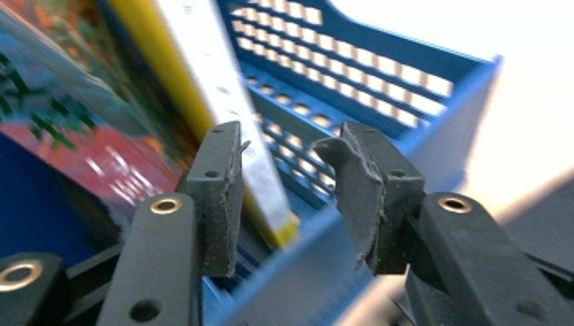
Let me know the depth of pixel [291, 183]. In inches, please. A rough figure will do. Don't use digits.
ten inches

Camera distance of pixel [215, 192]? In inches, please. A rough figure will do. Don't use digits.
three inches

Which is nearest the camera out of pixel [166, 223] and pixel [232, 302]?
pixel [166, 223]

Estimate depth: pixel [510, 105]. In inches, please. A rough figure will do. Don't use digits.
eleven inches

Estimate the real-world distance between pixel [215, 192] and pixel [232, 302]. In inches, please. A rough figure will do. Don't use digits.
two inches

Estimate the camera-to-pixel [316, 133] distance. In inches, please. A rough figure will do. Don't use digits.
seven inches

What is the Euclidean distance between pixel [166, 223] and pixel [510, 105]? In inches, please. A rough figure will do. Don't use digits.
eleven inches

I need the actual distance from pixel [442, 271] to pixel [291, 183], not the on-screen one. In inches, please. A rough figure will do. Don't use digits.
seven inches

